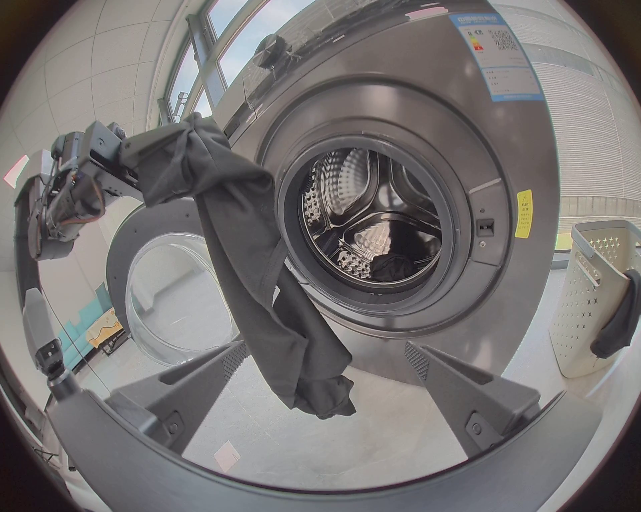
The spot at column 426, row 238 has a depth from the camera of 48 cm.
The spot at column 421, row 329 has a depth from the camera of 29 cm.
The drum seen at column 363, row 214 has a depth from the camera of 56 cm.
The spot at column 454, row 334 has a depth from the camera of 24 cm.
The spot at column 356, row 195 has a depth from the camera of 54 cm.
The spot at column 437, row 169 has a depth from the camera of 16 cm.
